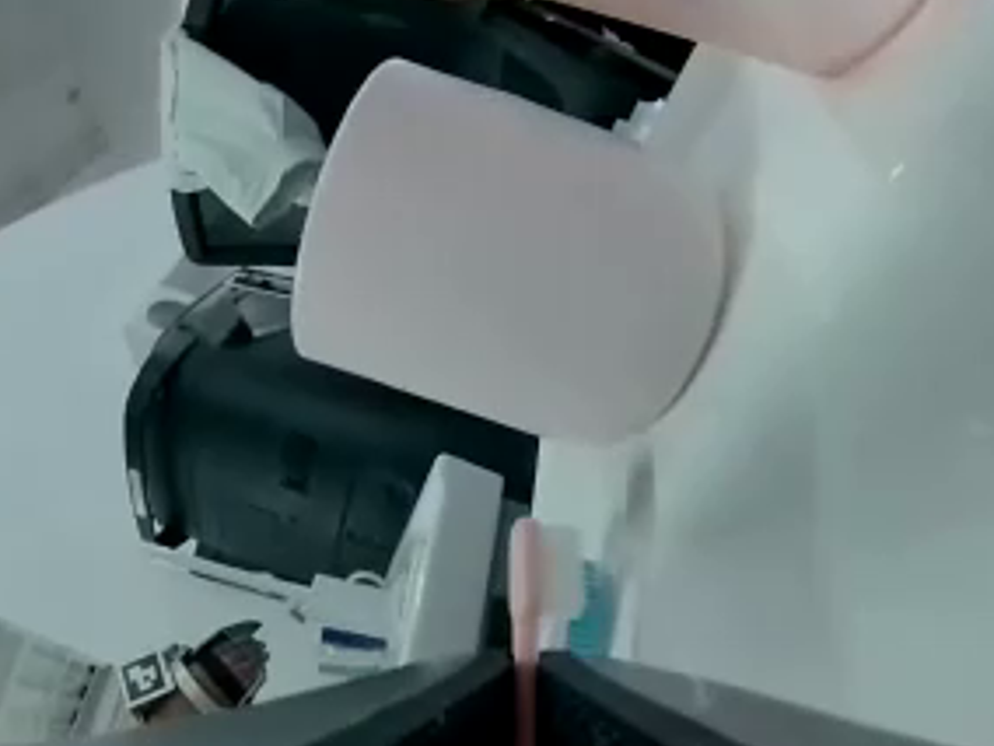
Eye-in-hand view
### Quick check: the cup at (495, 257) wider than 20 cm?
Nope.

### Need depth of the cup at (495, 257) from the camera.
10.8 cm.

